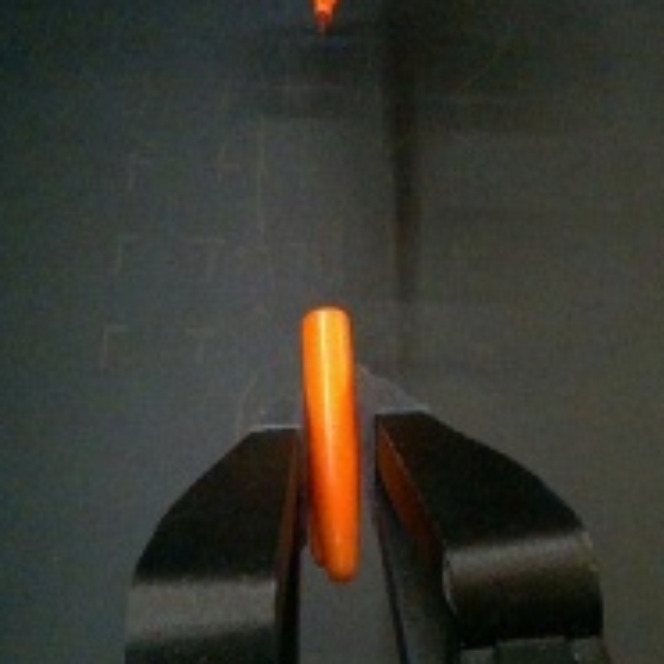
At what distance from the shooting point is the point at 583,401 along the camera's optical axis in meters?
0.270

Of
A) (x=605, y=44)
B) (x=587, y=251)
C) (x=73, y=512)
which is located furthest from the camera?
(x=605, y=44)

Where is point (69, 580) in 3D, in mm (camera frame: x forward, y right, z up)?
(247, -117, -83)

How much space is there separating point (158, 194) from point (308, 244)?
88 mm

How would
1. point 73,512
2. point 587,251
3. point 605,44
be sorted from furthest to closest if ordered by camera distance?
point 605,44 > point 587,251 > point 73,512

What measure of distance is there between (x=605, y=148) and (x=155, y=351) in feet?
0.852

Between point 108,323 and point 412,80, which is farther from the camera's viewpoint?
point 412,80

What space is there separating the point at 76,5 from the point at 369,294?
246mm

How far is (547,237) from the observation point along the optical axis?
0.298 m

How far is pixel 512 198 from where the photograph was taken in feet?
1.003

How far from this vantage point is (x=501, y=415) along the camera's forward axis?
0.268m

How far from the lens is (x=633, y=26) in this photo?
343mm

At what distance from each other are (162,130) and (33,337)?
113mm

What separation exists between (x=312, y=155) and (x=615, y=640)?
230mm

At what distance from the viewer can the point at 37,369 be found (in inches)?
10.94

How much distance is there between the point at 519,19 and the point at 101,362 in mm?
289

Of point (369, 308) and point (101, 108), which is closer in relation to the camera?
point (369, 308)

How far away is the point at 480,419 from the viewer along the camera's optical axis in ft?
0.879

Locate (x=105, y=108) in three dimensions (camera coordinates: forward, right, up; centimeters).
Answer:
(32.8, -13.6, 10.0)

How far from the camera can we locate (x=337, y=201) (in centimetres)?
30.6

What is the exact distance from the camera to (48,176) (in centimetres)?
31.4

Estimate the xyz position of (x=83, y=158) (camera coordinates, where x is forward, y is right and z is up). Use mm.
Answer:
(317, -144, 75)

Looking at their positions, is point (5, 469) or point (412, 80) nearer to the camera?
point (5, 469)
